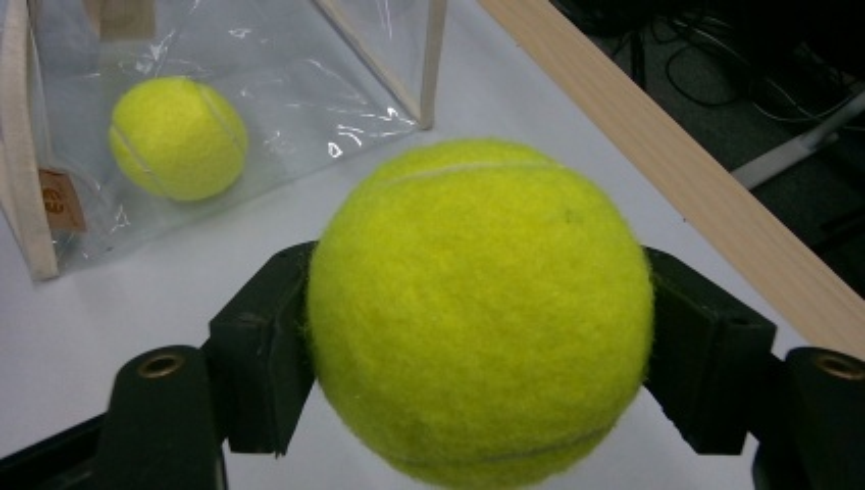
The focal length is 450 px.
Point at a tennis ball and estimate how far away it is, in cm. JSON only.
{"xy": [478, 292], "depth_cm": 6.6}
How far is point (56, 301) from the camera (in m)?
0.229
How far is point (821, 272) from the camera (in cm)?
33.1
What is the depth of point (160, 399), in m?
0.057
